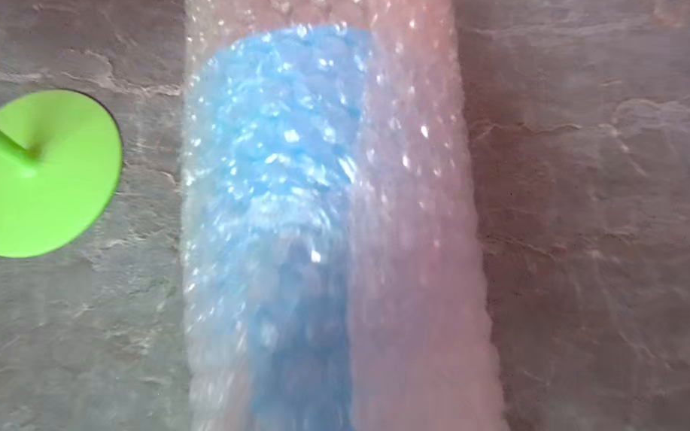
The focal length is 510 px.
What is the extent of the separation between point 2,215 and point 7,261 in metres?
0.020

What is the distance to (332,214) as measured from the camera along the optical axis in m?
0.122

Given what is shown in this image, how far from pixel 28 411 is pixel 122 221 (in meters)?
0.076

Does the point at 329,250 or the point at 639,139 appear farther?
the point at 639,139

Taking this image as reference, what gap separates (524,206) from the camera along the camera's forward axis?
0.677 feet

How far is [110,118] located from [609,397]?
0.774 ft

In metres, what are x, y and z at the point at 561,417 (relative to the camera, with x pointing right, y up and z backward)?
(0.079, -0.068, -0.181)

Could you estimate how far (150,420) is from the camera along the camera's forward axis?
196mm

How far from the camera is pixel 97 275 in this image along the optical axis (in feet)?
0.709

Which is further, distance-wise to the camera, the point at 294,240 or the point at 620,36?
the point at 620,36

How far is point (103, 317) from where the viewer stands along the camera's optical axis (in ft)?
0.690

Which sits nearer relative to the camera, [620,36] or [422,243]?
[422,243]

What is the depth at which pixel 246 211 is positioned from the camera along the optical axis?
0.416ft

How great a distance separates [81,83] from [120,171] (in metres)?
0.050

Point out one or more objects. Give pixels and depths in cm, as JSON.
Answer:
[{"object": "lone green goblet", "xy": [37, 171], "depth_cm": 23.1}, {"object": "roll", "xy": [408, 277], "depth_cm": 12.3}, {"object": "blue goblet", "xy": [283, 136], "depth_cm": 12.8}]

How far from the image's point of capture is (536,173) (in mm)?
210

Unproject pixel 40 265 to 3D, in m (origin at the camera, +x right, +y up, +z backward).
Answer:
(-0.127, -0.019, -0.220)

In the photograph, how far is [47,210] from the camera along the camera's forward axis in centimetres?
22.6
